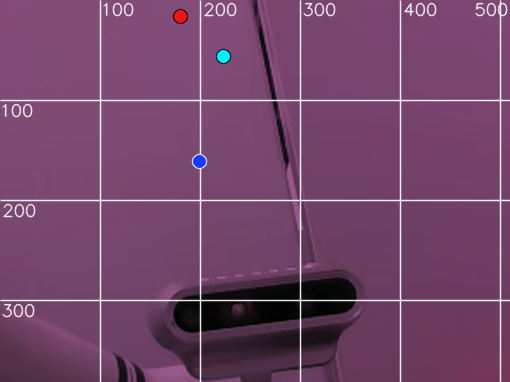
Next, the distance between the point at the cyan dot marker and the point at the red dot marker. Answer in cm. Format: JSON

{"answer_cm": 4.2}

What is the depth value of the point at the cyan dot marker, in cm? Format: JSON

{"answer_cm": 75.0}

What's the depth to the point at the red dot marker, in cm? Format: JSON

{"answer_cm": 75.2}

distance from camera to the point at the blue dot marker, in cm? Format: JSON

{"answer_cm": 74.0}

